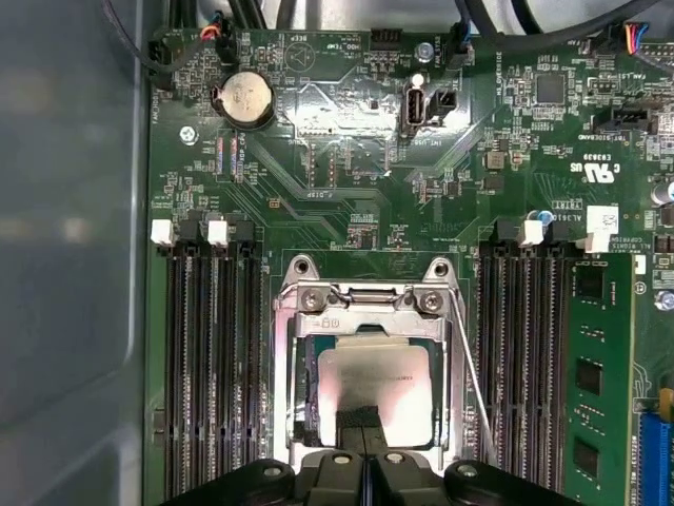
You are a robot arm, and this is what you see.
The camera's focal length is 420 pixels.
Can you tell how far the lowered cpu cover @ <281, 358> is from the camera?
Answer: About 16.6 cm.
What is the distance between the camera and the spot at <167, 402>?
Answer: About 16.5 cm.
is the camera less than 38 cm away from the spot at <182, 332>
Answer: Yes.
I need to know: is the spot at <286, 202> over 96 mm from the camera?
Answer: Yes.
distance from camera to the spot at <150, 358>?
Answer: About 16.5 cm.
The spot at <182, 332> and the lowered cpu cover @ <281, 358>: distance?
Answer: About 4.1 cm.
